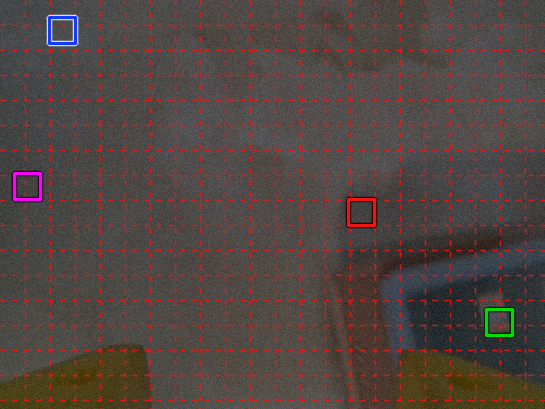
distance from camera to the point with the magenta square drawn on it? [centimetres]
~14.7 cm
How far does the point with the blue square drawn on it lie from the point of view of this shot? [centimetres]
~15.3 cm
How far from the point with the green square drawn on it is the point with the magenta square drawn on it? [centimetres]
~13.0 cm
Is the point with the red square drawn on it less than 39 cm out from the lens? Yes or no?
yes
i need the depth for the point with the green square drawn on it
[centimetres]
~17.5 cm
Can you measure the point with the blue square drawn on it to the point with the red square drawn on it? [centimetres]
~9.4 cm
